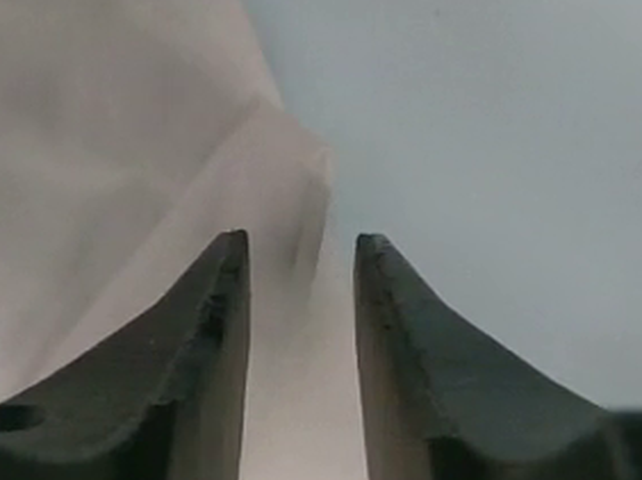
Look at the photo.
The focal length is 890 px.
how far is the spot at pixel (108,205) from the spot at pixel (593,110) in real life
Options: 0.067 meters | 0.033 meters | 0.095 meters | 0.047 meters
0.095 meters
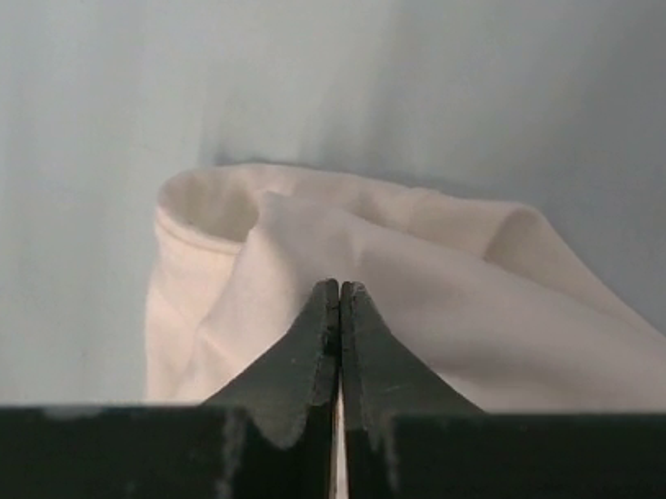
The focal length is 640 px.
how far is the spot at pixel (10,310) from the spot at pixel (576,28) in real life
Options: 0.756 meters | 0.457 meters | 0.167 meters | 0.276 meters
0.276 meters
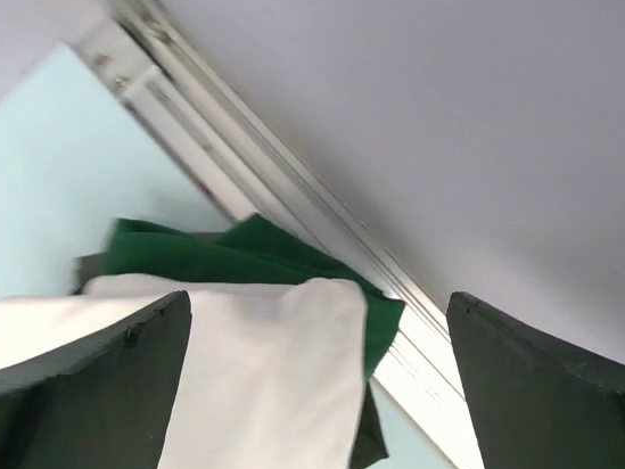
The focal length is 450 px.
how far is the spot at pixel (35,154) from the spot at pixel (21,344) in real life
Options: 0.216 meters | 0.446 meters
0.216 meters
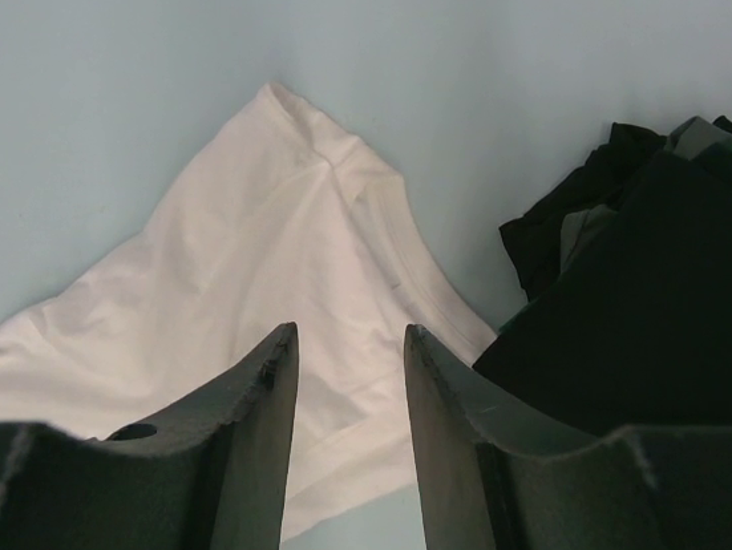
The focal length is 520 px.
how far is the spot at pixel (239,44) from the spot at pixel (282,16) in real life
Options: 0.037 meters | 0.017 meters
0.037 meters
